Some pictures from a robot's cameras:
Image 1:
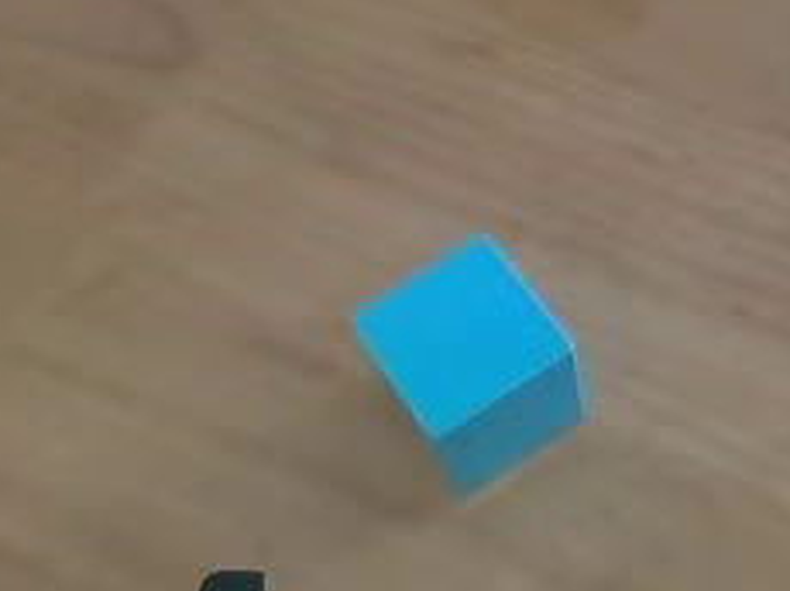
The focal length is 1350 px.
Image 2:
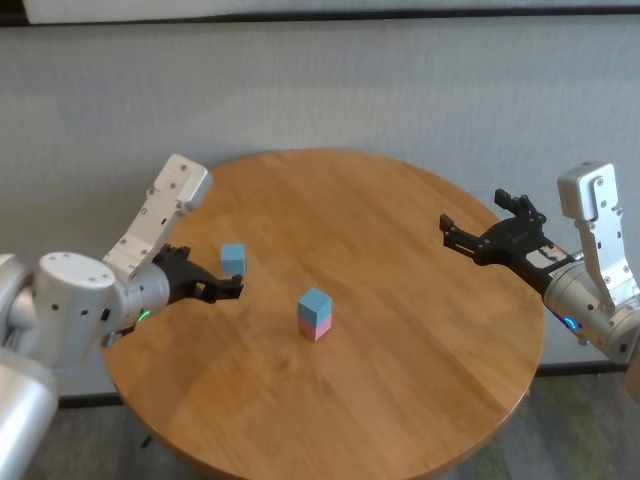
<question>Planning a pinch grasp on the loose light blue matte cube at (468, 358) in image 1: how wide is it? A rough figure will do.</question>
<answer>about 31 mm</answer>
